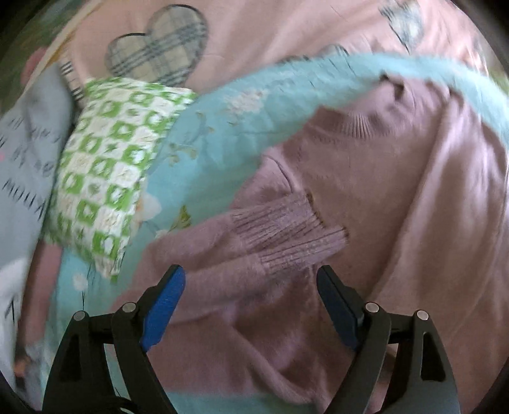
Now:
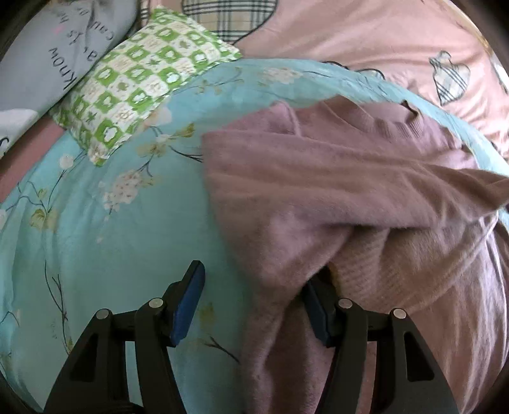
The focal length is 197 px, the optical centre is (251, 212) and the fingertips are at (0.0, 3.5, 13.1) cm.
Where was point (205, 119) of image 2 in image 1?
[194, 195]
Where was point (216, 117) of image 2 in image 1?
[204, 188]
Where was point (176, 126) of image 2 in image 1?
[168, 214]
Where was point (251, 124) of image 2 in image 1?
[242, 200]
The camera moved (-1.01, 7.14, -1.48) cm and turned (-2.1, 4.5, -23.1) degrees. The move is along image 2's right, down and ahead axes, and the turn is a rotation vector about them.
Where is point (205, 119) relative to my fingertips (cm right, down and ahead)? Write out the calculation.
Match in image 1: (194, 195)
Lens distortion: too large to triangulate
Estimated depth ≈ 24.6 cm
Right of the camera ≈ -6.3 cm
Down from the camera ≈ -12.9 cm
Offset = (right, down, depth) − fingertips = (-6.3, -12.9, 24.6) − (0.0, 3.5, 13.1) = (-6.3, -16.4, 11.5) cm
Is that point where the fingertips would close? no
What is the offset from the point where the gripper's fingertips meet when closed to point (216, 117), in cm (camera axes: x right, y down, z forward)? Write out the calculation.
Match in image 1: (204, 188)
Lens distortion: too large to triangulate
Estimated depth ≈ 24.6 cm
Right of the camera ≈ -4.7 cm
Down from the camera ≈ -13.1 cm
Offset = (right, down, depth) − fingertips = (-4.7, -13.1, 24.6) − (0.0, 3.5, 13.1) = (-4.7, -16.6, 11.5) cm
Is that point where the fingertips would close? no
